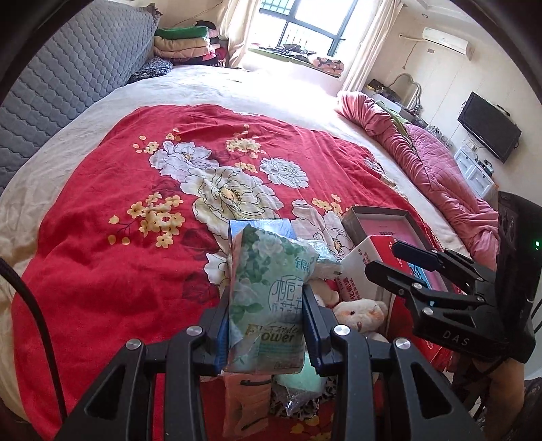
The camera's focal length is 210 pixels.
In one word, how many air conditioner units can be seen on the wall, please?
One
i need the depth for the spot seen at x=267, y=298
0.095 metres.
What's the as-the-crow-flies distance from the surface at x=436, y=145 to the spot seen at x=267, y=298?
1.339 metres.
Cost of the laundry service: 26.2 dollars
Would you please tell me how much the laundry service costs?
The laundry service costs 26.2 dollars.
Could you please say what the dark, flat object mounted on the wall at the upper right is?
A wall-mounted television
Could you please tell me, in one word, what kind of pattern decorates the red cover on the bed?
Floral
